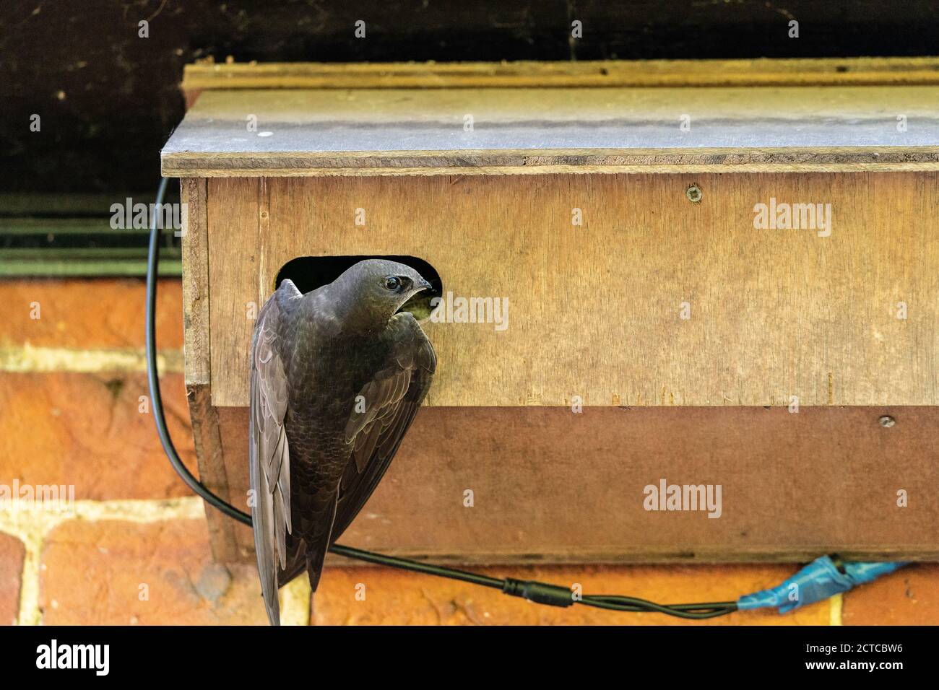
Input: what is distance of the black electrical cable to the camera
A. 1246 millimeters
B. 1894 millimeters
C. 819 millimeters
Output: C
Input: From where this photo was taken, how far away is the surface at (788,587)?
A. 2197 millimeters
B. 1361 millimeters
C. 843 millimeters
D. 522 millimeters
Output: C
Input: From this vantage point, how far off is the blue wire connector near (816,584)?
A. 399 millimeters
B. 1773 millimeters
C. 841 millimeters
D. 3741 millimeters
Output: C
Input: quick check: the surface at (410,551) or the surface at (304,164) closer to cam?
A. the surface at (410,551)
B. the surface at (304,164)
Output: B
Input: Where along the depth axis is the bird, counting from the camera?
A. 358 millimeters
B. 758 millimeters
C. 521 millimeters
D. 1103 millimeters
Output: B
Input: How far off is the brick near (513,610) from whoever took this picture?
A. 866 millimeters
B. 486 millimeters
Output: A
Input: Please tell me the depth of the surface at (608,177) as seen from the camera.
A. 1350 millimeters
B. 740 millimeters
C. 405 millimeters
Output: B
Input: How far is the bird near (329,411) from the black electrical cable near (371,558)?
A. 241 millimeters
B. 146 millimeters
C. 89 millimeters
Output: C
